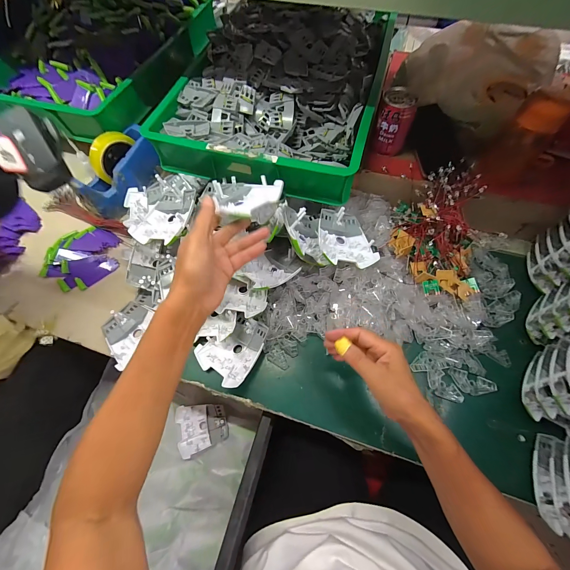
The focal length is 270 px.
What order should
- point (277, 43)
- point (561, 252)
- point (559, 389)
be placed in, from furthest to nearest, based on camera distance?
point (277, 43)
point (561, 252)
point (559, 389)

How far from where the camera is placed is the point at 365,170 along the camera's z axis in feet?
1.678

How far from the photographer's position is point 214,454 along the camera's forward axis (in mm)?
588

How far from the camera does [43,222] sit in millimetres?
584

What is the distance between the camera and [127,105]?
588mm

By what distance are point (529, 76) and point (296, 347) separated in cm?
60.2

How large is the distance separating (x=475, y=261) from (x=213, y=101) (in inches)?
22.00

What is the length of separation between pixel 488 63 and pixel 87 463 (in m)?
0.761

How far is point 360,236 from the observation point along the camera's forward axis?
462mm

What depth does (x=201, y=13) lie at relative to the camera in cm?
69.9

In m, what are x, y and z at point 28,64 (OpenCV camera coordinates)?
(-0.605, -0.522, 0.640)

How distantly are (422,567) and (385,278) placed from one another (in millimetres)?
400

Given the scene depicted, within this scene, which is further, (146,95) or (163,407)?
(146,95)

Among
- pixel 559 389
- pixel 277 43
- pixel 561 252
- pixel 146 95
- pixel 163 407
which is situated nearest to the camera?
pixel 163 407

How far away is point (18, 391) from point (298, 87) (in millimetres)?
760

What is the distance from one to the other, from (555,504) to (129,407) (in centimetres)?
49.9

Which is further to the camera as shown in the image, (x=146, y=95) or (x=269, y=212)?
(x=146, y=95)

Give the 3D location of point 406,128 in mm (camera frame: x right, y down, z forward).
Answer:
(213, -274, 474)

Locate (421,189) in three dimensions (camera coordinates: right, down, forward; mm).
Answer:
(245, -172, 486)

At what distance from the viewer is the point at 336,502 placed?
1.529ft

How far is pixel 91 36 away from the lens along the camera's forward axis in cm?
58.8

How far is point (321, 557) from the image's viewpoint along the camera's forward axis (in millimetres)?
360

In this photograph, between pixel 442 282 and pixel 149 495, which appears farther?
pixel 149 495
